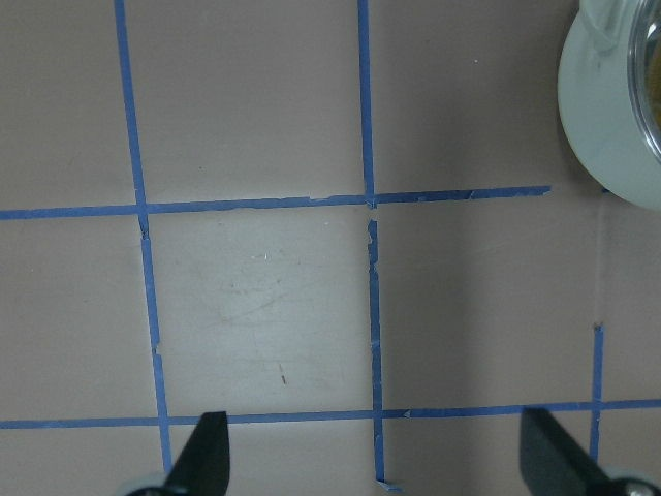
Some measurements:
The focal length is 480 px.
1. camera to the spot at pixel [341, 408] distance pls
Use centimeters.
54.0
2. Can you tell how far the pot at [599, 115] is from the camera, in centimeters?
39.7
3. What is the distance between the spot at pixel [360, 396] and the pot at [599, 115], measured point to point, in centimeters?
36.5
